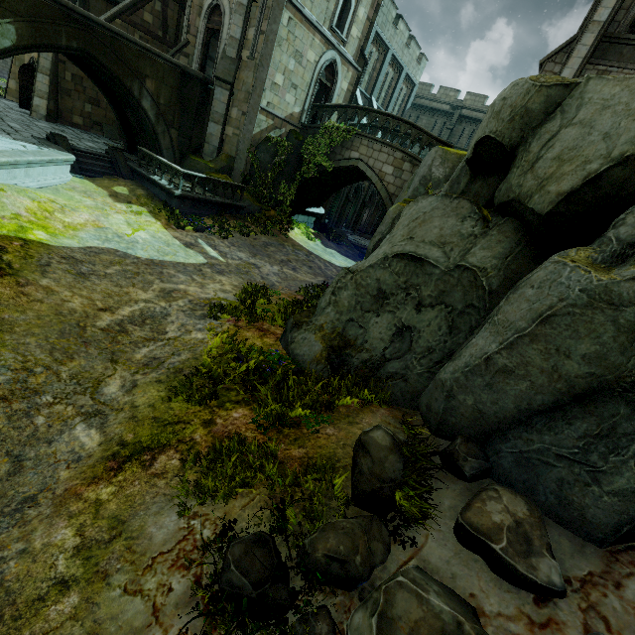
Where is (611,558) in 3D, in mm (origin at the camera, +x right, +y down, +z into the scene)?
(2564, 2097, 2768)

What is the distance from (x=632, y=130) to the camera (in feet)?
12.4

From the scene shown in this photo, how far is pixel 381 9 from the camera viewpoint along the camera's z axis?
2247 centimetres

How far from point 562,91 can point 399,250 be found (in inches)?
132

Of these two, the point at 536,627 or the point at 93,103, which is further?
the point at 93,103

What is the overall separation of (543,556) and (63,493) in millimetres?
5252

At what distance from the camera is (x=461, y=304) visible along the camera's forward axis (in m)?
5.53

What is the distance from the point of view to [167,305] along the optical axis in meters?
8.35

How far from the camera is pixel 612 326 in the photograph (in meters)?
3.01

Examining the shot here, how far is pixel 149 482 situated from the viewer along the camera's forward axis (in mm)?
4047

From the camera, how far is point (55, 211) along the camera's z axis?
10062mm

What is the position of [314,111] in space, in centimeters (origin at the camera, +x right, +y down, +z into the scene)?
(-21, -1216, 1875)

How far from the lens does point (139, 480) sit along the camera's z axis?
4.09 meters

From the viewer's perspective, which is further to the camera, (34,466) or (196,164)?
(196,164)

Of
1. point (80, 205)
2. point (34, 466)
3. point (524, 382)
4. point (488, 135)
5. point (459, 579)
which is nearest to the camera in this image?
point (459, 579)

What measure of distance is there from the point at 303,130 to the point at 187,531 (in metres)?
20.8

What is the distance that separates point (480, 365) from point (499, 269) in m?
2.25

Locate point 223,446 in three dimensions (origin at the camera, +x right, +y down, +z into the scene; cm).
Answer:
(-125, 173, 424)

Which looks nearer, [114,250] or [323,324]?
[323,324]

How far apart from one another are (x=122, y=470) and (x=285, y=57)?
1940 cm

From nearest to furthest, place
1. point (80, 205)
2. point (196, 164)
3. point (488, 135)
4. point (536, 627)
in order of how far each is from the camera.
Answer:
point (536, 627), point (488, 135), point (80, 205), point (196, 164)

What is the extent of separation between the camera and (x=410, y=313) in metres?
6.33

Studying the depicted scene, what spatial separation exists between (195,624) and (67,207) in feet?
41.3
